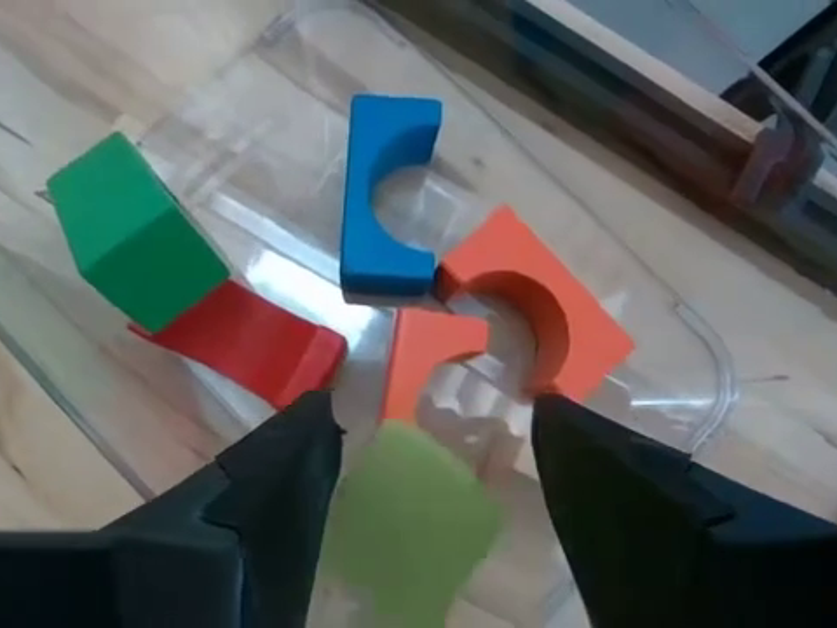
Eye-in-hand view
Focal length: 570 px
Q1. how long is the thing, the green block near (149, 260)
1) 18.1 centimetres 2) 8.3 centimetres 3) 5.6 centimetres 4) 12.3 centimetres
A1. 3

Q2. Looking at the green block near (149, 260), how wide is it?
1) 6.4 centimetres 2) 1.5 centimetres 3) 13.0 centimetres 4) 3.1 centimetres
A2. 4

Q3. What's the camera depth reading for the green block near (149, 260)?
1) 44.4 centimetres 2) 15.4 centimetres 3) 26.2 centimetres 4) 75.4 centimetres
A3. 2

